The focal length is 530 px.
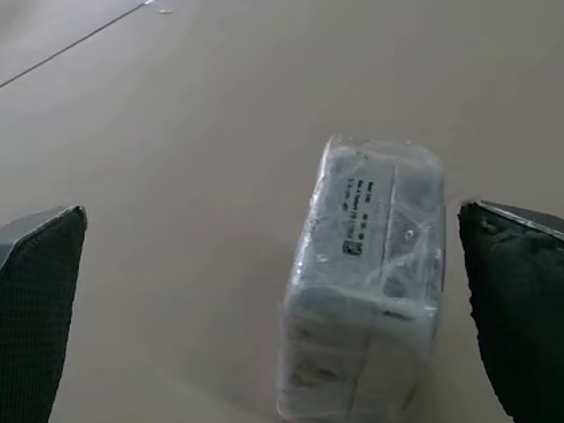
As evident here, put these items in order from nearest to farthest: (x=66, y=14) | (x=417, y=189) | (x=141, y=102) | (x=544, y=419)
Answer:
1. (x=544, y=419)
2. (x=417, y=189)
3. (x=141, y=102)
4. (x=66, y=14)

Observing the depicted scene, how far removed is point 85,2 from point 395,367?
0.843ft

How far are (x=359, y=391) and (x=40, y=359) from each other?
0.193 ft

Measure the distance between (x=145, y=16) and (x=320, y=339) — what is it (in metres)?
0.213

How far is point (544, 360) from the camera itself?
7.8 cm

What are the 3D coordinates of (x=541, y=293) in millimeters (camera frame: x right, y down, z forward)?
(36, 11, 79)

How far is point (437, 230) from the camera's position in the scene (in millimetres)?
106

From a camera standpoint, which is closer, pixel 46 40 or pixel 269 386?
pixel 269 386

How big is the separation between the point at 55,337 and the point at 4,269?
0.021 meters

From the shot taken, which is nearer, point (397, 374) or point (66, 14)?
point (397, 374)

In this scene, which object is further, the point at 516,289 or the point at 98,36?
the point at 98,36

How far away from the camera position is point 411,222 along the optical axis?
107 millimetres

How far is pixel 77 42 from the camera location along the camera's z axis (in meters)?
0.238

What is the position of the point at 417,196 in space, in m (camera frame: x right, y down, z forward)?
(0.028, -0.003, 0.114)

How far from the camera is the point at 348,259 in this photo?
0.100 metres

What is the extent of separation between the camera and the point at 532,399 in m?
0.080

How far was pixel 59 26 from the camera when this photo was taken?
25.1 cm

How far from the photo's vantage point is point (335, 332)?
0.315 ft

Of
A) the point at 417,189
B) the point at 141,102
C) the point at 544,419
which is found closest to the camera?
the point at 544,419

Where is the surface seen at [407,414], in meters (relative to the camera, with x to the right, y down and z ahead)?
(0.026, 0.042, 0.116)

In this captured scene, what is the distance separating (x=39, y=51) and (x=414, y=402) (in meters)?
0.214

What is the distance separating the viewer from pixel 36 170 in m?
0.169

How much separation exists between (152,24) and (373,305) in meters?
0.205
